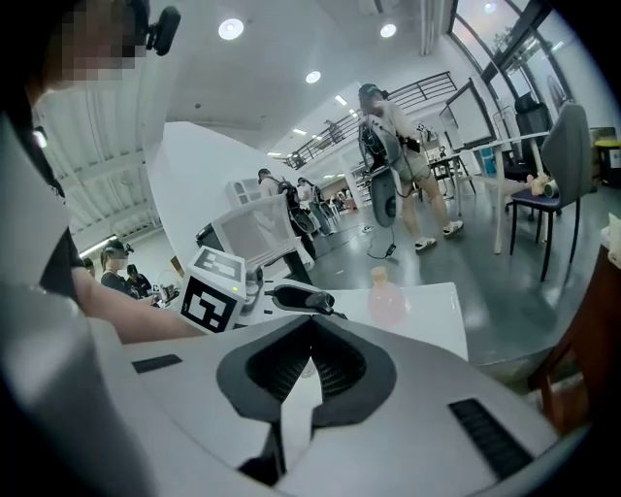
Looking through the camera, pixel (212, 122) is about 4.2 metres away.
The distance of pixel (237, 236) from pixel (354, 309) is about 0.7 metres.
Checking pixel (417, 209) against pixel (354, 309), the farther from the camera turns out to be pixel (417, 209).
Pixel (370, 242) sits 2.1 metres from the camera.
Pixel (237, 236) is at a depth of 0.8 metres.
